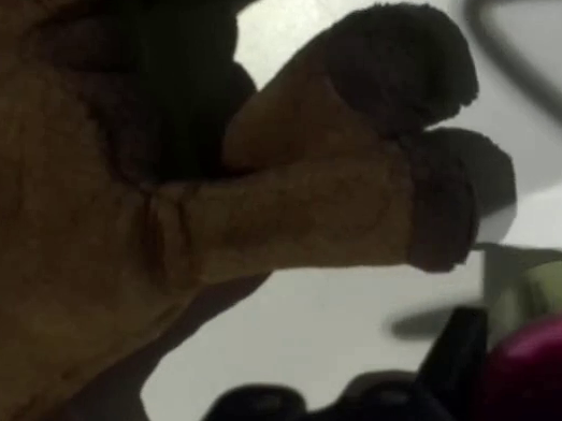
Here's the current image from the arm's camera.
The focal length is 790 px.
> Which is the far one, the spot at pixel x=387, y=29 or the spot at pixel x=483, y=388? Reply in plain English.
As for the spot at pixel x=387, y=29 and the spot at pixel x=483, y=388, the farther away is the spot at pixel x=387, y=29.
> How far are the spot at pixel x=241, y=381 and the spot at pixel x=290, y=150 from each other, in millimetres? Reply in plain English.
The distance separating the spot at pixel x=241, y=381 and the spot at pixel x=290, y=150 is roughly 83mm.
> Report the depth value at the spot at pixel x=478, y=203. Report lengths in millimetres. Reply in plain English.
From the viewpoint of this photo, the spot at pixel x=478, y=203 is 199mm away.
